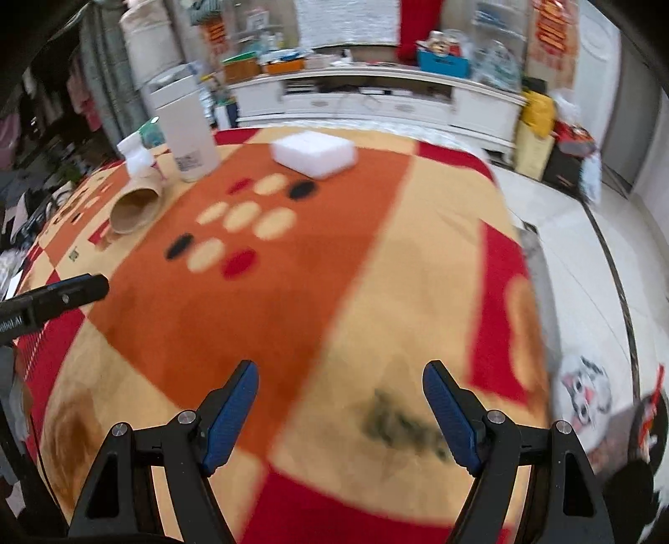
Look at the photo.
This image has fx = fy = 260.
Prompt: Tell me how far into the scene the white low cabinet @ (376, 101) sits, measured from the camera. Tell me briefly.
Response: It's 119.8 cm away.

Prompt: Need the farther of the surface at (454, 134) and the white foam block @ (314, 153) from the camera. Tell me briefly.
Response: The surface at (454, 134) is the more distant one.

Prompt: Who's closer to the camera, the tall white bottle @ (184, 130) or the surface at (484, 302)? Tell me briefly.
Response: The surface at (484, 302) is nearer.

Prompt: Given 20 cm, is the small white bottle @ (136, 153) nearer the camera than that?
Response: No.

Prompt: Please tell me the depth of the surface at (236, 195) as seen from the camera. Tell me briefly.
Response: It's about 24.7 cm away.

Prompt: Distance of the surface at (177, 328) from the lens? Tell me briefly.
Response: I'd estimate 16.3 cm.

Prompt: What is the Euclidean distance between the small white bottle @ (136, 153) and the surface at (484, 302)? Tell me briefly.
Response: Roughly 45.9 cm in a straight line.

Prompt: Please give distance of the surface at (389, 163) from the surface at (236, 195). Tell me briefly.
Response: Somewhere around 17.2 cm.

